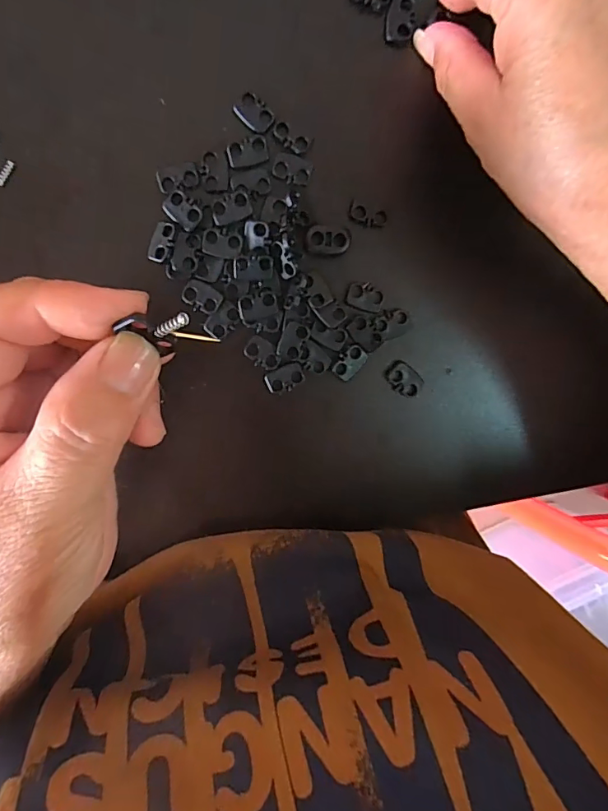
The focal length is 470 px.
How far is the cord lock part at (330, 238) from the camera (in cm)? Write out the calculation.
Edge pixels: (304, 240), (351, 240)
Real size ~ 2.1 cm
Size in pixels = 351 - 304 = 47 px
Distance = focal length * real size / size in pixels = 470 * 2.1 / 47 = 21.0 cm
